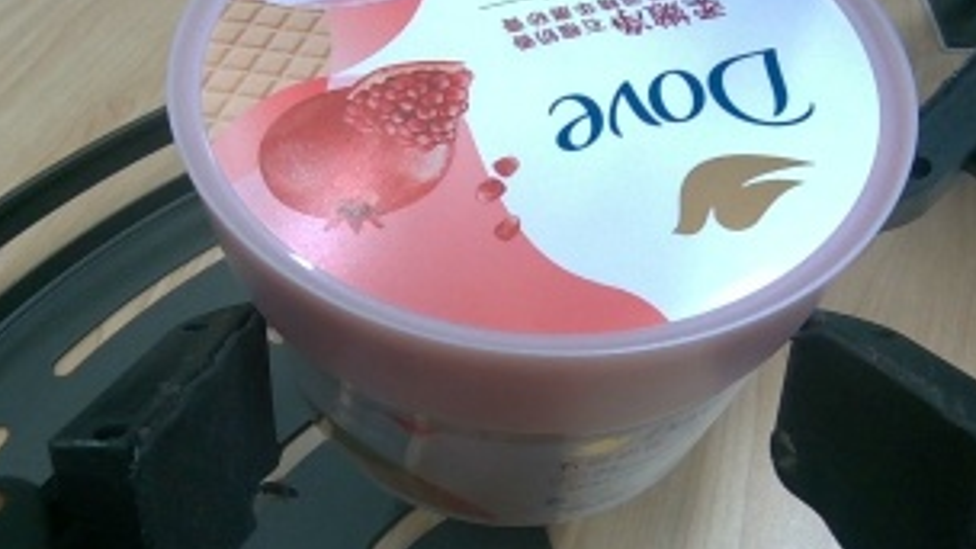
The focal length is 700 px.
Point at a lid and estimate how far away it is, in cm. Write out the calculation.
Position in the image: (524, 136)
Endpoints: (178, 136), (913, 136)
Span in pixels = 913 - 178 = 735 px
True span ≈ 7.9 cm
Depth = focal length · true span / span in pixels = 700 · 7.9 / 735 = 7.5 cm
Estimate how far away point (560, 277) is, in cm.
6.5
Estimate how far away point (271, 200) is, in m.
0.070
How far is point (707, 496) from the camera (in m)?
0.189
